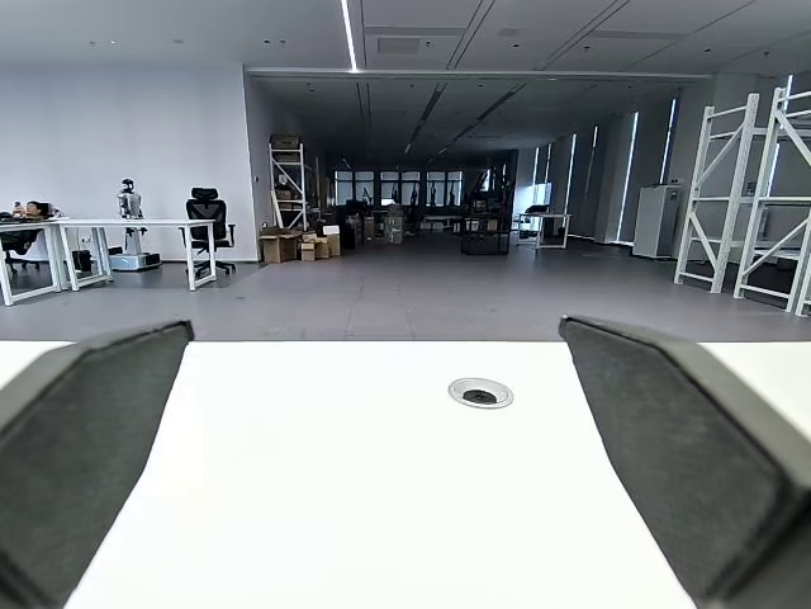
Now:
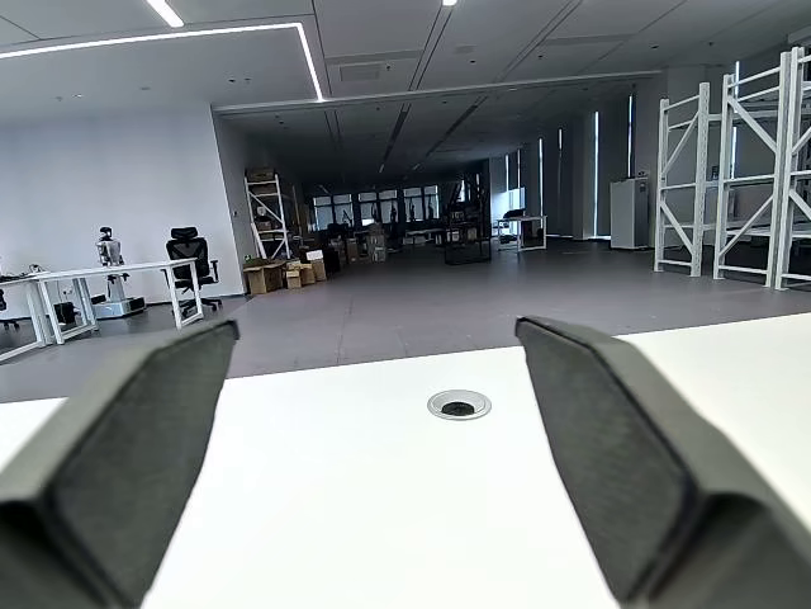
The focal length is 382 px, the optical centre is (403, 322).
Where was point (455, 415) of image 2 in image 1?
[476, 403]
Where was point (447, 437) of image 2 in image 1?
[468, 423]
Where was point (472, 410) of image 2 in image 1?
[494, 399]
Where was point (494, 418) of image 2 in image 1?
[519, 409]
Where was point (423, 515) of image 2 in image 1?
[443, 500]
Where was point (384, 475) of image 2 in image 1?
[402, 454]
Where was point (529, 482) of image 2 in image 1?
[553, 480]
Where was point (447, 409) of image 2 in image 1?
[468, 396]
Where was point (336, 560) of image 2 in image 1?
[353, 535]
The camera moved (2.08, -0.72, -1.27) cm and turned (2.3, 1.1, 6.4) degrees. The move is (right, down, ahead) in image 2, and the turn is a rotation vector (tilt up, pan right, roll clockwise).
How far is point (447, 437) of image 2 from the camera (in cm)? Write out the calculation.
Same point in image 1: (468, 423)
Lens distortion: small
With the camera's turn undone = (468, 423) rotated by (-2.3, -1.1, -6.4) degrees = (473, 432)
Parallax in x = 473 - 447 = 26 px
Pixels from centre = 473 - 403 = 70 px
Depth = (focal length × move right - pixels from centre × move ahead) / parallax = (382 × 2.08 - 70 × (-1.27)) / 26 = (794.56 - (-88.9)) / 26 = 883.46 / 26 = 34.0 cm
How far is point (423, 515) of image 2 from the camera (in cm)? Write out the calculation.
Same point in image 1: (443, 500)
Lens distortion: small
With the camera's turn undone = (443, 500) rotated by (-2.3, -1.1, -6.4) degrees = (457, 513)
Parallax in x = 457 - 423 = 34 px
Pixels from centre = 457 - 403 = 54 px
Depth = (focal length × move right - pixels from centre × move ahead) / parallax = (382 × 2.08 - 54 × (-1.27)) / 34 = (794.56 - (-68.58)) / 34 = 863.14 / 34 = 25.4 cm
